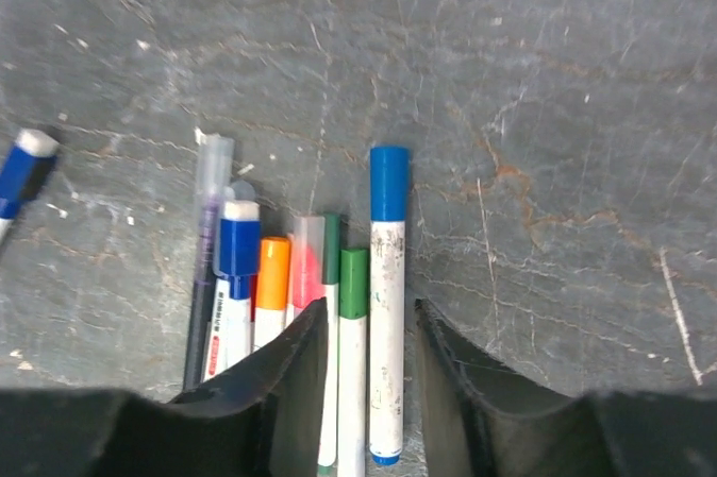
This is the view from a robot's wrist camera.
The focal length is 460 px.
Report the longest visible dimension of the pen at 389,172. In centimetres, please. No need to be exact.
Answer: around 14 cm
